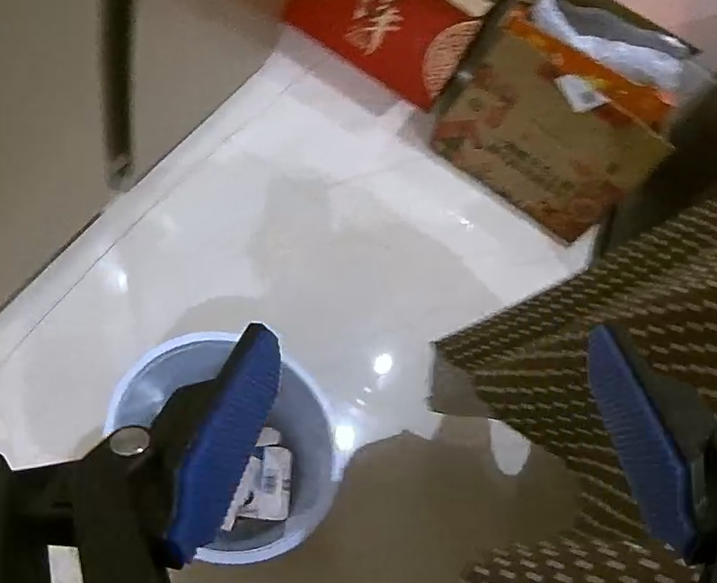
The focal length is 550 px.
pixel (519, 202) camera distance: 115.4 centimetres
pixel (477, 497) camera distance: 86.2 centimetres
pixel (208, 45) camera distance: 83.3 centimetres
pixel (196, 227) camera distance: 93.3 centimetres
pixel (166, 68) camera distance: 76.2 centimetres
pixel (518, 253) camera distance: 112.2 centimetres
